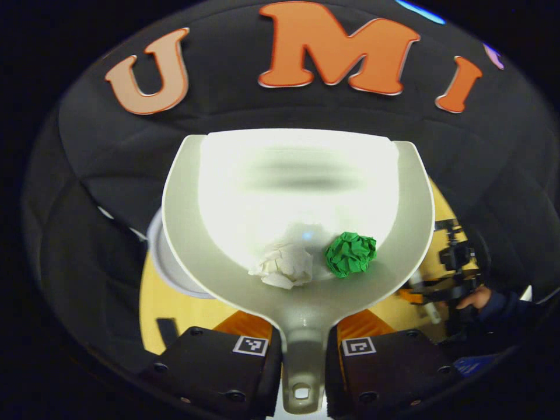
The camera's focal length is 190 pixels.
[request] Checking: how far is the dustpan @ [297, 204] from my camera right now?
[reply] 15.5 centimeters
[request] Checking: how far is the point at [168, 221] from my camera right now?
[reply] 11.7 centimeters
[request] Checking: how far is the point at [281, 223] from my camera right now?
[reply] 15.3 centimeters
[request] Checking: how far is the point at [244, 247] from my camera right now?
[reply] 14.9 centimeters
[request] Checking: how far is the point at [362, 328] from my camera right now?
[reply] 7.4 centimeters
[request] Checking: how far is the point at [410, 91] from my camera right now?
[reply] 29.3 centimeters
